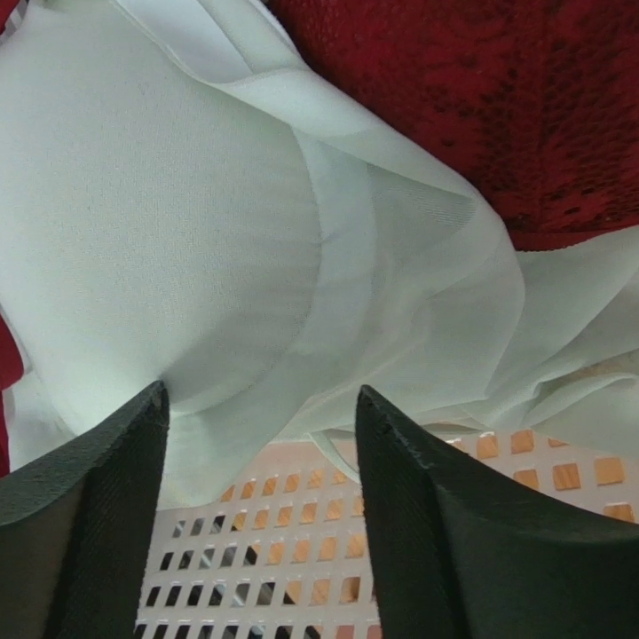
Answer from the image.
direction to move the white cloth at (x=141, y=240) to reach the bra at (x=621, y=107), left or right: right
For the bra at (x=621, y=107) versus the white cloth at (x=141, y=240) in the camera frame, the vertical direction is up.
